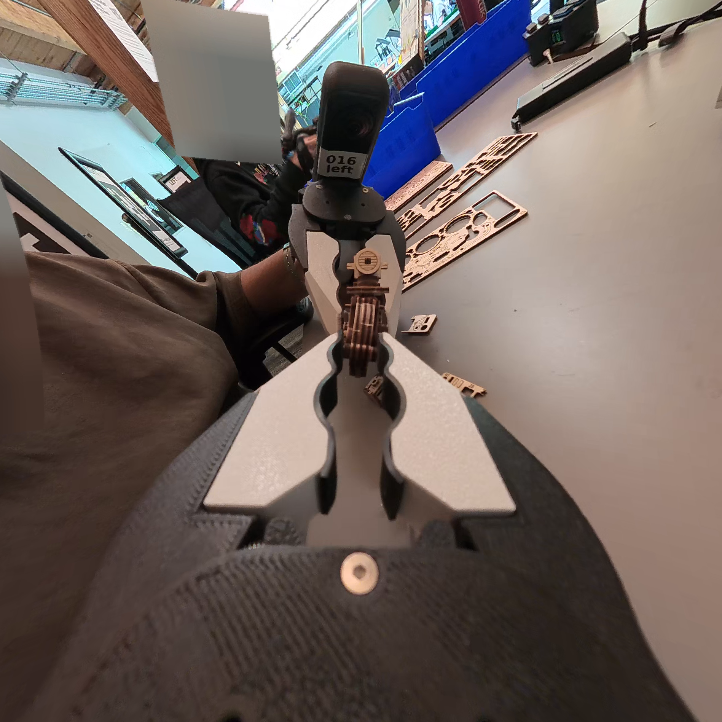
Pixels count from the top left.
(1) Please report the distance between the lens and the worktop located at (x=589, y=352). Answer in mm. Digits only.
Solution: 182
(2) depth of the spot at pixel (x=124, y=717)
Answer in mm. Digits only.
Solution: 37
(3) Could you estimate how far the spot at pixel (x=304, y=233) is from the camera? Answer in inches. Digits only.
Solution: 9.5
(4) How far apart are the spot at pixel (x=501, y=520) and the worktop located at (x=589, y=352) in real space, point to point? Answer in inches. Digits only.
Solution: 6.5
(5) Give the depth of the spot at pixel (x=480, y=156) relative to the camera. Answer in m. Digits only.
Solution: 0.471
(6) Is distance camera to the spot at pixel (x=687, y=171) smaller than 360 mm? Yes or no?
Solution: Yes.
